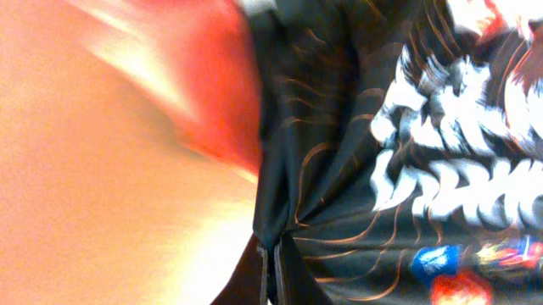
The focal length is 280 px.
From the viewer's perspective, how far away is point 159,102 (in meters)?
0.181

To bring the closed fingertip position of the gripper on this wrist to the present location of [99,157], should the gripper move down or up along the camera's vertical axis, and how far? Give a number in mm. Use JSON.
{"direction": "up", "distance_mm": 31}

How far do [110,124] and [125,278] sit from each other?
0.347 ft

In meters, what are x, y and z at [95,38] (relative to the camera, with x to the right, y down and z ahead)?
(-0.119, -0.077, 0.187)

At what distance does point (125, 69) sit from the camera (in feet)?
0.597

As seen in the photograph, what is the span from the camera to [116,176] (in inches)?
7.33

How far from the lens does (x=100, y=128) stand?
18.6cm

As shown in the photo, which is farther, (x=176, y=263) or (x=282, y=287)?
(x=176, y=263)

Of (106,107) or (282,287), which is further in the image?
(106,107)

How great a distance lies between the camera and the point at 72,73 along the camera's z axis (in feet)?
0.615

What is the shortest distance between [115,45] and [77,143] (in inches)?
2.83

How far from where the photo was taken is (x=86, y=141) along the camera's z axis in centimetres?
18.7

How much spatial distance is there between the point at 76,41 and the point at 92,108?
4.8cm

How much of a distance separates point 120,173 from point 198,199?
0.185 ft

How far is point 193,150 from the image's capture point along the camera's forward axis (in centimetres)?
18.1

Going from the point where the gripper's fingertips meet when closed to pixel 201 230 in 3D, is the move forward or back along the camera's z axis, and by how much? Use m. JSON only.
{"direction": "forward", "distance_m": 0.088}

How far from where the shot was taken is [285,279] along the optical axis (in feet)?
0.210

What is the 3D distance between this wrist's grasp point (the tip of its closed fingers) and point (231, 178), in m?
0.090

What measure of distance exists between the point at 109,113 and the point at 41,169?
0.207ft

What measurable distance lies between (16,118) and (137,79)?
9.2 cm

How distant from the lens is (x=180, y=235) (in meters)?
0.184

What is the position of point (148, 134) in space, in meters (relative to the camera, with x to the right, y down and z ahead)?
(-0.080, -0.011, 0.182)

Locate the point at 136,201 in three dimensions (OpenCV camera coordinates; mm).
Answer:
(-90, 34, 186)

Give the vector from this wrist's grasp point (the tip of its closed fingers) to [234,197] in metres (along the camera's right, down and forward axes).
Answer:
(-0.022, -0.004, 0.085)
